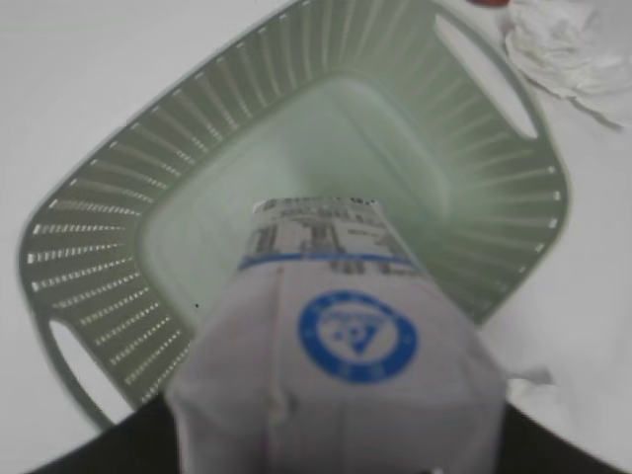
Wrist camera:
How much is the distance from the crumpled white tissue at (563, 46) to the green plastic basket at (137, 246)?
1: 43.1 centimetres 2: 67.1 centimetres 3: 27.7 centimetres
3: 27.7 centimetres
